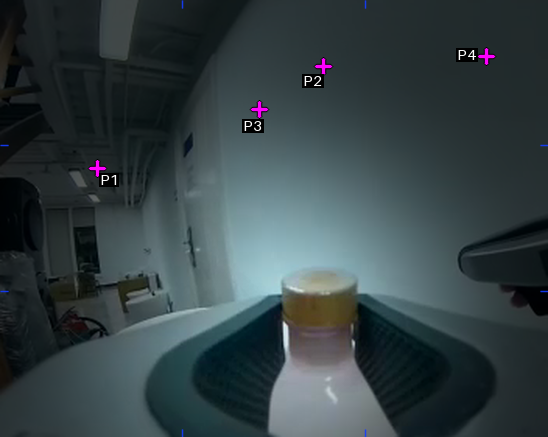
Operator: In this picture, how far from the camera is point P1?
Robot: 3088 millimetres
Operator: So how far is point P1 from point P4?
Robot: 4114 millimetres
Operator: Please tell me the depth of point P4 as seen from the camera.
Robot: 238 millimetres
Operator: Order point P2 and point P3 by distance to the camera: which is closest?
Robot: point P2
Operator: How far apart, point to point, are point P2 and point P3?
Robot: 345 millimetres
